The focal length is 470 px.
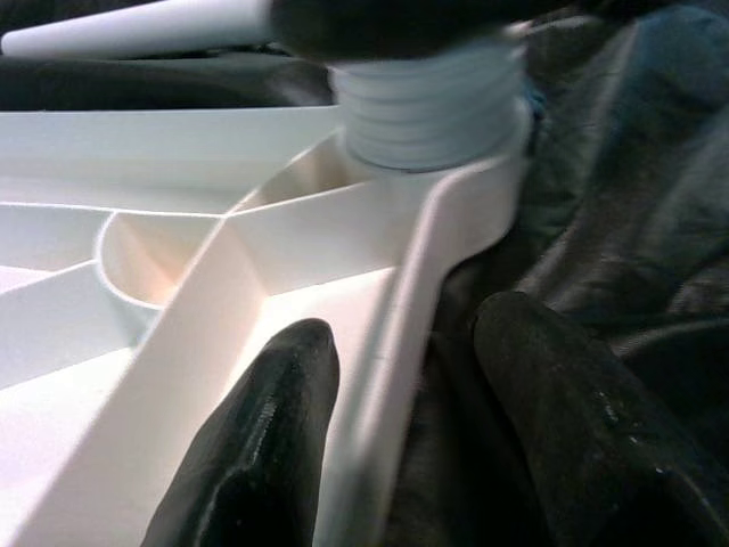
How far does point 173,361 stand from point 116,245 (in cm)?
5.1

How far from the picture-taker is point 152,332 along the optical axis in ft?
0.341

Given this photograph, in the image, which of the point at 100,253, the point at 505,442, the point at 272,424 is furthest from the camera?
the point at 100,253

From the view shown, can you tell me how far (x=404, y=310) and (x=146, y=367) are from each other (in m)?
0.059

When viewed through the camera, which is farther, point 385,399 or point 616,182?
point 616,182

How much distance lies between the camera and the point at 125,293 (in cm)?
13.2

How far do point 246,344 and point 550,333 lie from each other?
94 millimetres

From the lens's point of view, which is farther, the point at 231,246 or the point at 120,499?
the point at 231,246

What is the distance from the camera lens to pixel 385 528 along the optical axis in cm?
8.8

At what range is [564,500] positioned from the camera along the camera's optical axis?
0.225 ft

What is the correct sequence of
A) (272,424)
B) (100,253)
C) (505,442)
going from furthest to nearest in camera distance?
(100,253), (505,442), (272,424)

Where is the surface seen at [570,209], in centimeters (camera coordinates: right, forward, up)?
(6.3, 14.5, 2.1)

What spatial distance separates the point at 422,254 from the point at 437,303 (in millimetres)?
32

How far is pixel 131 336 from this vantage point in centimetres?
14.3

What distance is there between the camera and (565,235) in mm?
138

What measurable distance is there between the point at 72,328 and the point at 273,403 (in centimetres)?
10.5

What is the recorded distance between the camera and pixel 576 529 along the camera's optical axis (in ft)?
0.215

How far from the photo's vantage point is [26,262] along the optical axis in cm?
17.8

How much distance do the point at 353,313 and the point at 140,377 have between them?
0.061 metres

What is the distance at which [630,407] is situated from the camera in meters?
0.063

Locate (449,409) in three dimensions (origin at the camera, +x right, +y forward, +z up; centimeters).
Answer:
(1.8, 10.3, -3.0)

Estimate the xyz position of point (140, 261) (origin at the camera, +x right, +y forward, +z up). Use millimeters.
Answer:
(-74, 146, 4)
